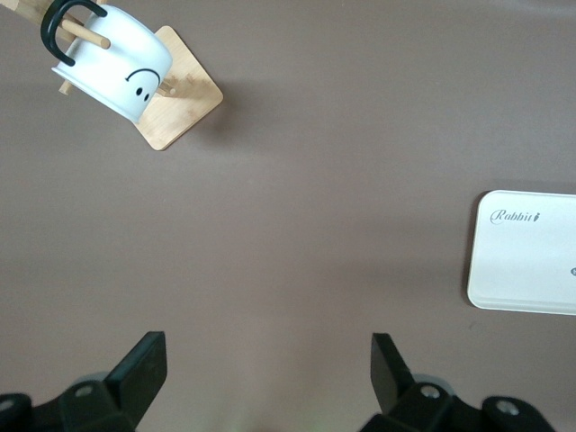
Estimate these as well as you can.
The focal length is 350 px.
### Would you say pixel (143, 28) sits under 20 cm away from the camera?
no

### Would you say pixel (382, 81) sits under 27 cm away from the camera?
no

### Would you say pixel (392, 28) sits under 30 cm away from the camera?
no

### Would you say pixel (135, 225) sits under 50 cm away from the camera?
no

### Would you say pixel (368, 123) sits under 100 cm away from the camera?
yes

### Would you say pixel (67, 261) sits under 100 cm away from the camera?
yes

